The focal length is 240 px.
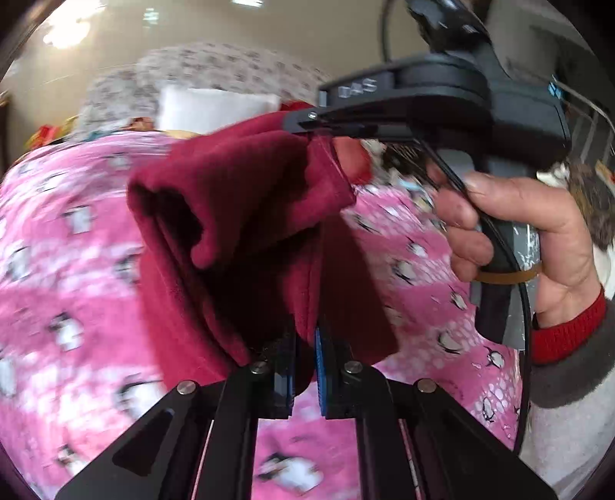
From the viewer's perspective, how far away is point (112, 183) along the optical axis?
23.8 cm

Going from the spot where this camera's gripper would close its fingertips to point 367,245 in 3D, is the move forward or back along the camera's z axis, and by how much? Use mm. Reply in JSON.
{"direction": "forward", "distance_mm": 238}

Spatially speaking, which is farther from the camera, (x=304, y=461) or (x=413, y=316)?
(x=413, y=316)

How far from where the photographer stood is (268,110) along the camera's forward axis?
2.256 ft

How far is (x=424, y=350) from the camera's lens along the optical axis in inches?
10.39

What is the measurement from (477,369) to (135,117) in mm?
1099

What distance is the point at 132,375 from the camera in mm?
144

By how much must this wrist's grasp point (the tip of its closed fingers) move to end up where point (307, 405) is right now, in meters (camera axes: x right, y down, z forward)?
(0.002, 0.095, 0.048)

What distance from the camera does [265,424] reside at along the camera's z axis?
0.517 ft

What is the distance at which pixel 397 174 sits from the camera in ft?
3.150

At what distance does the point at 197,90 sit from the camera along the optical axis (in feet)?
1.924

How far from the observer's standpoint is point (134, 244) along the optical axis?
205 millimetres

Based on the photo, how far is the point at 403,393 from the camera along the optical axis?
63 millimetres

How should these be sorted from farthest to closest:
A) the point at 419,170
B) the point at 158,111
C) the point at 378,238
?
the point at 419,170
the point at 158,111
the point at 378,238

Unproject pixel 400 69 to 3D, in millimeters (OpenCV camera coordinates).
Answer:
(34, -69, 61)

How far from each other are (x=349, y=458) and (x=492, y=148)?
23.7 centimetres

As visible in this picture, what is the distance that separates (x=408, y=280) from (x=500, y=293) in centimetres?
27.4

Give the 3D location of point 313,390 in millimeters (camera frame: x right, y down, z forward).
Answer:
(6, 120, 189)

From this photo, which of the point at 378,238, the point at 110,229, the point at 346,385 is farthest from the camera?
the point at 378,238

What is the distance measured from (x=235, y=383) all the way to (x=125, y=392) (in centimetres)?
16.4

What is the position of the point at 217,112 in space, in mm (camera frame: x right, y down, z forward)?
(-274, -449, 595)

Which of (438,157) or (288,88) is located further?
(288,88)

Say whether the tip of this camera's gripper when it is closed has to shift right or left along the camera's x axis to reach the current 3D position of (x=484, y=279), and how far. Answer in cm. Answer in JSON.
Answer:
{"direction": "right", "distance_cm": 8.4}

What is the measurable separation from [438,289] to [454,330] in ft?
0.258

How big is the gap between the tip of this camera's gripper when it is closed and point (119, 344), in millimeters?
179

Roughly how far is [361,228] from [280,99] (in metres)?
0.631

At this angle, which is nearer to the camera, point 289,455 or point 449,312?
point 289,455
